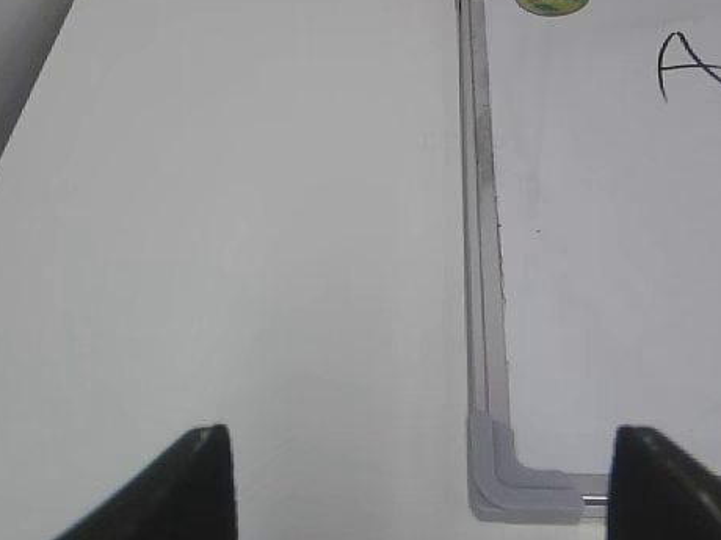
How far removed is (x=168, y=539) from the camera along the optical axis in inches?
3.74

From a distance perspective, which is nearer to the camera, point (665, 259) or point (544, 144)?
point (665, 259)

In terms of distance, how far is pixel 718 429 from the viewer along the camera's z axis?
362 mm

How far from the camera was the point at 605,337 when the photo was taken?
399mm

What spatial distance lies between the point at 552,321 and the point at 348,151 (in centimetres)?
18.4

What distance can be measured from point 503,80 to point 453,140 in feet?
0.22

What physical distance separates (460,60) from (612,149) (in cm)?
13.7

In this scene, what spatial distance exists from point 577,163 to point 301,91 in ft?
0.66

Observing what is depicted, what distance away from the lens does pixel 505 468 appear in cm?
35.7

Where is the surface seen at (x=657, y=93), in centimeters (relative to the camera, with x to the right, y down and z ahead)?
(19.9, -11.9, 51.3)

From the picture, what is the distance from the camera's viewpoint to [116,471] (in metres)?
0.38

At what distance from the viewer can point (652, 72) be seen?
526 millimetres

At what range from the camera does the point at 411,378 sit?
0.40 metres

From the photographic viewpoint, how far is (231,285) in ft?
1.46

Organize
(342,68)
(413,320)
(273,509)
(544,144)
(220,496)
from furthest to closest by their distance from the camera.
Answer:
1. (342,68)
2. (544,144)
3. (413,320)
4. (273,509)
5. (220,496)

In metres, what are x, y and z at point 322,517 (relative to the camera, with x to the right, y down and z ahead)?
(-0.018, 0.114, 0.356)

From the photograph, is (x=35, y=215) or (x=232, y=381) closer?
(x=232, y=381)

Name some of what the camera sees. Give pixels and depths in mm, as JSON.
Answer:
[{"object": "board", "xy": [674, 274], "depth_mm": 420}, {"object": "white table", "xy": [206, 241], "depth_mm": 469}]
